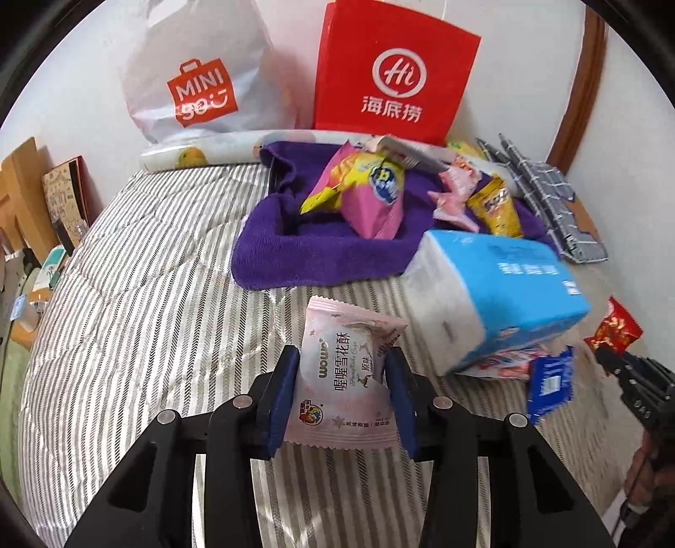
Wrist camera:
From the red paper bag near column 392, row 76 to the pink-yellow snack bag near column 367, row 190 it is 264 mm.
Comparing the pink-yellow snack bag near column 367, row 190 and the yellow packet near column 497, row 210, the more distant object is the yellow packet.
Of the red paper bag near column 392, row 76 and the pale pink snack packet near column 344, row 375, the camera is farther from the red paper bag.
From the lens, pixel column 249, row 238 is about 167 mm away.
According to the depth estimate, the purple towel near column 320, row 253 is 169 mm from the camera.
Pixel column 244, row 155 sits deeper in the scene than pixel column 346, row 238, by 123 mm.
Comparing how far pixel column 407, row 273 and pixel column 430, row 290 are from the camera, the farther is pixel column 407, row 273.
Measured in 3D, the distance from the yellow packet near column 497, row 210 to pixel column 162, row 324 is 343 mm.
